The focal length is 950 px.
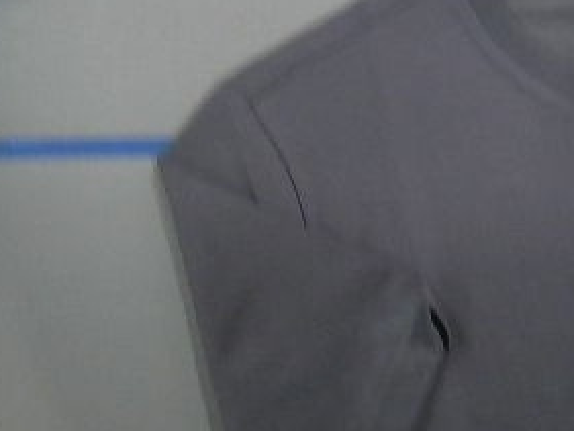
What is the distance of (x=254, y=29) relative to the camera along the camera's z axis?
48.5cm

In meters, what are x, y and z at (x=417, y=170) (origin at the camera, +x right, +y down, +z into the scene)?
(0.064, -0.022, 0.462)

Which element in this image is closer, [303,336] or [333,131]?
[303,336]

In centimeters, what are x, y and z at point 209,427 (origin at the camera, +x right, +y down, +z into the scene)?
(-3.5, 9.7, 43.6)

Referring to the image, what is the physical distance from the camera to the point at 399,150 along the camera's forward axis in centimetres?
46.6

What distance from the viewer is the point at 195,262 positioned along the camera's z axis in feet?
1.49

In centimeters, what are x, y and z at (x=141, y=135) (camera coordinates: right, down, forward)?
(-7.0, -3.9, 47.2)

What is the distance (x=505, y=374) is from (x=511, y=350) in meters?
0.01

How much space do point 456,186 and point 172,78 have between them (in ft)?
0.49

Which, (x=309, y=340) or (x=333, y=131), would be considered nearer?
(x=309, y=340)

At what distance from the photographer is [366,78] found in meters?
0.48

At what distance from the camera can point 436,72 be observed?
475mm

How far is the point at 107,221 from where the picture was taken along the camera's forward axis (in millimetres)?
462

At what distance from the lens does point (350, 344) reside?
0.44 m

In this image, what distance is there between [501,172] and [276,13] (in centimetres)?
14.0

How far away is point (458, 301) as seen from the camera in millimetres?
446

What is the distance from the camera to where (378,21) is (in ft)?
1.59

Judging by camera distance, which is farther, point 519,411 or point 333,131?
point 333,131

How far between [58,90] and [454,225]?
0.20 m

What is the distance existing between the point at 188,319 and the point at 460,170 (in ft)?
0.49

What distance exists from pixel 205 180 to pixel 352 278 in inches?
3.37
